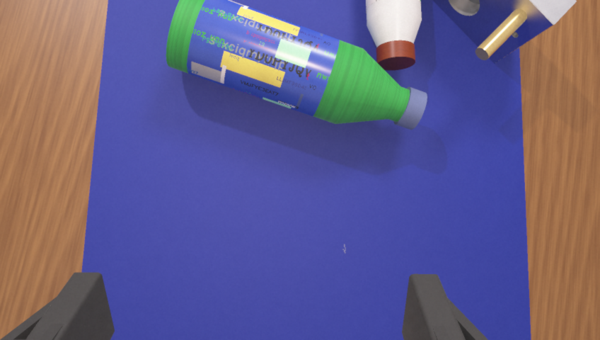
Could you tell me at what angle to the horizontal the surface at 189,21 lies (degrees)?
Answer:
11
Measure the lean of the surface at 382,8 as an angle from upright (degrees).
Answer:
47
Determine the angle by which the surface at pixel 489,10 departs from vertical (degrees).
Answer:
0
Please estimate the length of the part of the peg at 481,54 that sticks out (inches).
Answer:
1.8
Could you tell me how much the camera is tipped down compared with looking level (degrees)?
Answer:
79
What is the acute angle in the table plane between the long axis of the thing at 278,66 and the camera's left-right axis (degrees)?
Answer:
17
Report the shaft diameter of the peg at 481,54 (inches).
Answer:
0.4
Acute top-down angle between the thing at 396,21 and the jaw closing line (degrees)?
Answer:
89
